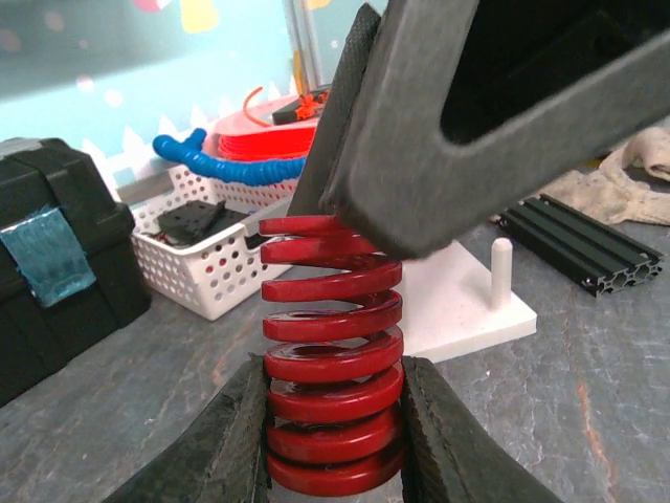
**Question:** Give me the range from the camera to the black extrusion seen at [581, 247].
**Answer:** 14.2in or so.

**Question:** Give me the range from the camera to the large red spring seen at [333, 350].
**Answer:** 3.5in or so.

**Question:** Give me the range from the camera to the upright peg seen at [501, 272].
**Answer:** 11.7in or so.

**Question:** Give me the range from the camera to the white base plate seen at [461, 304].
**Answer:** 13.2in or so.

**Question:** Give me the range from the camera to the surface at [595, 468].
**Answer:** 8.6in or so.

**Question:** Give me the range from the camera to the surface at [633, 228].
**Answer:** 16.2in or so.

